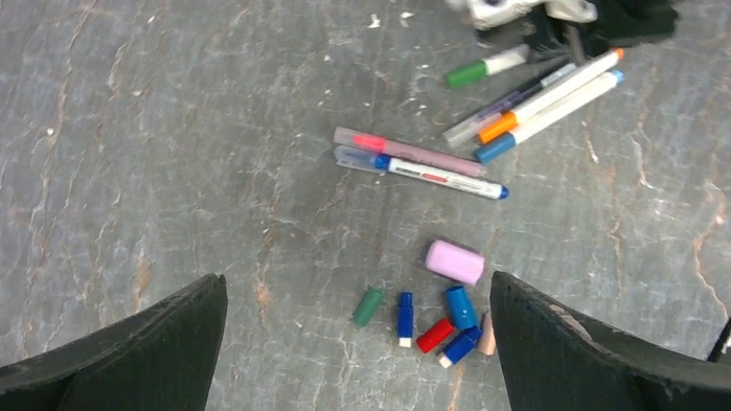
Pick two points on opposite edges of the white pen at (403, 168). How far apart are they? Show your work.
Real size ≈ 13.5 cm
Opposite edges: (335, 154), (507, 191)
Apparent size = √((507 - 335)² + (191 - 154)²) = 176 px
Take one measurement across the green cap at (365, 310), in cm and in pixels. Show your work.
Real size ≈ 3.3 cm
Opposite edges: (357, 325), (378, 289)
Apparent size = √((378 - 357)² + (325 - 289)²) = 42 px
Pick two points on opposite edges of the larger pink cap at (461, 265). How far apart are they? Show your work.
Real size ≈ 4.2 cm
Opposite edges: (428, 252), (481, 273)
Apparent size = √((481 - 428)² + (273 - 252)²) = 57 px
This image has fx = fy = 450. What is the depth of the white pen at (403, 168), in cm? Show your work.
Depth = focal length · real size / apparent size = 450 · 13.5 / 176 = 34.5 cm
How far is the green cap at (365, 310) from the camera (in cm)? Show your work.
Depth = focal length · real size / apparent size = 450 · 3.3 / 42 = 35.4 cm
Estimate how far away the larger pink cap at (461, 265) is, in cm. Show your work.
Depth = focal length · real size / apparent size = 450 · 4.2 / 57 = 33.2 cm
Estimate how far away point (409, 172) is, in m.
0.342
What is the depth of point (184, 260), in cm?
36.4
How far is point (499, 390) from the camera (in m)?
0.356
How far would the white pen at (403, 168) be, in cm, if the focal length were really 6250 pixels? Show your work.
Depth = focal length · real size / apparent size = 6250 · 13.5 / 176 = 479.4 cm
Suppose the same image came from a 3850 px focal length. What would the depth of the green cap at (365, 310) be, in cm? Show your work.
Depth = focal length · real size / apparent size = 3850 · 3.3 / 42 = 302.5 cm
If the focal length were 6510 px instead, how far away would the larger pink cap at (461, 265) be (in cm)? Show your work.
Depth = focal length · real size / apparent size = 6510 · 4.2 / 57 = 479.7 cm
